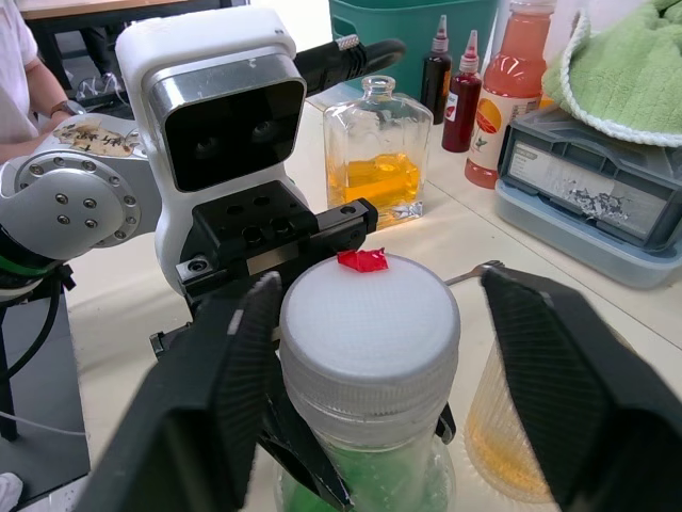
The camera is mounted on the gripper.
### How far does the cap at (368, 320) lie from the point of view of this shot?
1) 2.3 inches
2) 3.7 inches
2)

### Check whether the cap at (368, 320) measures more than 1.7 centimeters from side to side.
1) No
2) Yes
2)

